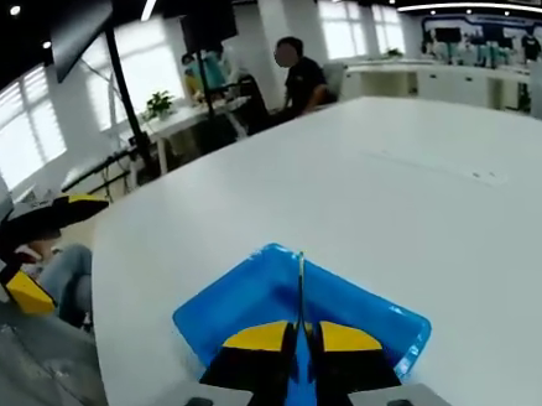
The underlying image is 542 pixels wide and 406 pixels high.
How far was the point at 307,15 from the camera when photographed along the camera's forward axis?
10.203 feet

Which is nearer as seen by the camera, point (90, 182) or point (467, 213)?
point (467, 213)

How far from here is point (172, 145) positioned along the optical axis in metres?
2.728

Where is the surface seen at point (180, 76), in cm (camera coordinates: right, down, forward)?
(-145.1, -192.4, 353.0)

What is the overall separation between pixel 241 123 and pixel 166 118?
1001 millimetres

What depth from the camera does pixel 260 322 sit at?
0.762ft

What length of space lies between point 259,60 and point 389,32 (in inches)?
132.49

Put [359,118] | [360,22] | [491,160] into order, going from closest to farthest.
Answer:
[491,160] → [359,118] → [360,22]

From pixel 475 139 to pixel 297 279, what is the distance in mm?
542

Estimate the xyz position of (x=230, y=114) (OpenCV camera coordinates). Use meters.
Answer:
(-0.352, -0.743, 2.114)

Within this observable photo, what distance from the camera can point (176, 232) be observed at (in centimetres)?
42.7

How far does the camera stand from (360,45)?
4404 mm

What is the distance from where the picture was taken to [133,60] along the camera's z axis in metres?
3.067

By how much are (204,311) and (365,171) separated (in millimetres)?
362

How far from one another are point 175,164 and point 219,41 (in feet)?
4.805

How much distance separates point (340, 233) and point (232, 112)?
79.78 inches

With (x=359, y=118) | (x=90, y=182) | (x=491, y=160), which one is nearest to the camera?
(x=491, y=160)

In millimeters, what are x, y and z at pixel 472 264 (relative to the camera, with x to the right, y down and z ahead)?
(209, 68, 211)

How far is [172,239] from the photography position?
40.8 centimetres

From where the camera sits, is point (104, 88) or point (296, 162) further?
point (104, 88)

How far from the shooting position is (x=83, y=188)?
10.629ft

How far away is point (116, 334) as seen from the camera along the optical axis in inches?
9.83

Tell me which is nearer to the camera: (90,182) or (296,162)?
(296,162)
